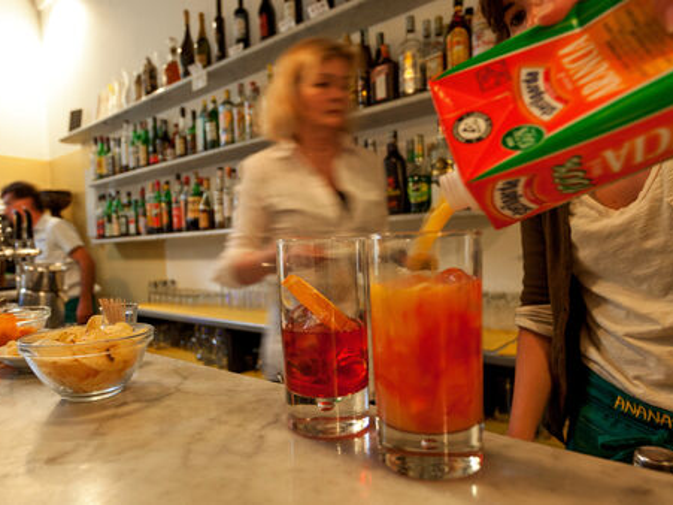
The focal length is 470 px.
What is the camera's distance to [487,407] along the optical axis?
1625 mm

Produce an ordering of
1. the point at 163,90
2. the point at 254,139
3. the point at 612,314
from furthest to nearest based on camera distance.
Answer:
the point at 163,90
the point at 254,139
the point at 612,314

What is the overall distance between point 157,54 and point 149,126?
22.0 inches

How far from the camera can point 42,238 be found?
3.25 metres

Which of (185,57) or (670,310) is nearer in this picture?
(670,310)

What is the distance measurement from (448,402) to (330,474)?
0.40 ft

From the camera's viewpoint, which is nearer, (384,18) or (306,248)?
(306,248)

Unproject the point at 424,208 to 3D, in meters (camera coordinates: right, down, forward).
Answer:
(0.35, -0.18, 1.86)

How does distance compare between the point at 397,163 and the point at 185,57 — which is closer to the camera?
the point at 397,163

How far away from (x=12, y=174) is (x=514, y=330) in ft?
15.2

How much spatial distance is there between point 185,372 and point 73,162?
14.2ft

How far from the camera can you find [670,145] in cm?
32

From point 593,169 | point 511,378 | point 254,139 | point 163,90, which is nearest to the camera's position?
point 593,169

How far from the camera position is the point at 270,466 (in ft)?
1.42

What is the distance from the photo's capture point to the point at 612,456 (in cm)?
72

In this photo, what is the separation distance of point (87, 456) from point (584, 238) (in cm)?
76

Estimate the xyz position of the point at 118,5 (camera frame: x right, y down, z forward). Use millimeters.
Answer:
(-1714, -1954, 3854)

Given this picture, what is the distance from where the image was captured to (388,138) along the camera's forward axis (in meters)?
2.21

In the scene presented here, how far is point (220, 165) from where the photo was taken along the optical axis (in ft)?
9.64

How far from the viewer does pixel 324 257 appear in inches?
18.6

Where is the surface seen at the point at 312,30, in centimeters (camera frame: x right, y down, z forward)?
(-11, -104, 222)

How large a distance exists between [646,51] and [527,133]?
97mm

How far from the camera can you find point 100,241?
12.0 ft
